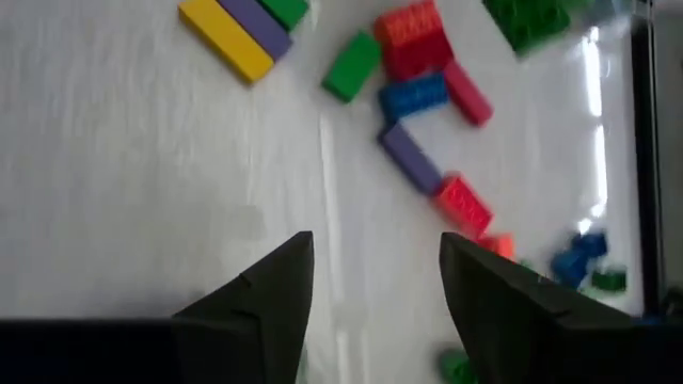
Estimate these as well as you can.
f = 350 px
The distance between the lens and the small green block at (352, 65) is 31 centimetres.
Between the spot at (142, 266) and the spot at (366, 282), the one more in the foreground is the spot at (142, 266).
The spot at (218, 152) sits 28 centimetres from the camera.
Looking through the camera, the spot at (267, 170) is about 29 centimetres away.
